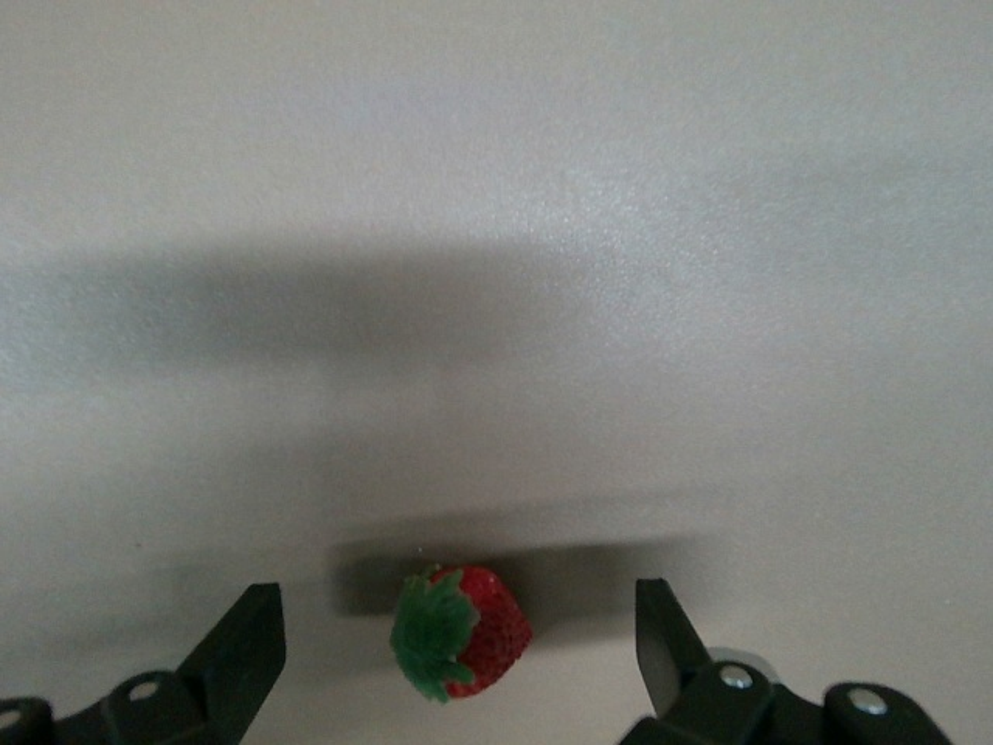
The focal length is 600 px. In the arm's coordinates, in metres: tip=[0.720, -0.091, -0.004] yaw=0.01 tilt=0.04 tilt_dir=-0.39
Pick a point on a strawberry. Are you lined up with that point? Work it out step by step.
Strawberry: at (460, 635)
Where the gripper would land: (460, 593)
Gap right in the image ≈ 0.000 m
Gap up in the image ≈ 0.001 m
Image right, in the arm's axes = (cos(yaw), sin(yaw)) = (cos(0.01), sin(0.01)) = (1.000, 0.010)
Image up, in the arm's axes = (-sin(yaw), cos(yaw)) = (-0.010, 1.000)
Move = gap right × image right + gap up × image up = 0.000 × (1.000, 0.010) + 0.001 × (-0.010, 1.000) = (0.000, 0.001) m
Target = tip + move = (0.720, -0.091) + (0.000, 0.001) = (0.720, -0.090) m
Length of the move = √(0.000² + 0.001²) = 0.001 m
Lined up (within 0.02 m)? 0.001 < 0.02, so yes
